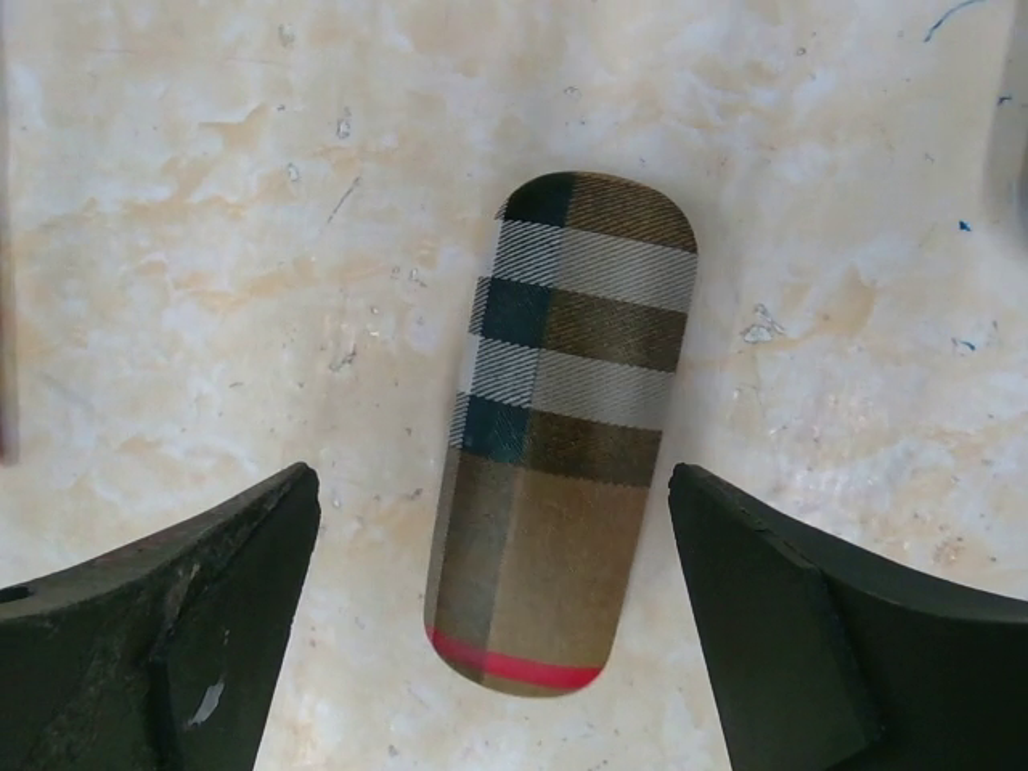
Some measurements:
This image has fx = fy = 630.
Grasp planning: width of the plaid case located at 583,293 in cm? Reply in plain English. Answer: Around 5.8 centimetres, I'd say.
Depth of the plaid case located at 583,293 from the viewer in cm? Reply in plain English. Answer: Approximately 16.7 centimetres.
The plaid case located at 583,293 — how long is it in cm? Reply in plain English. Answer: About 15.3 centimetres, I think.
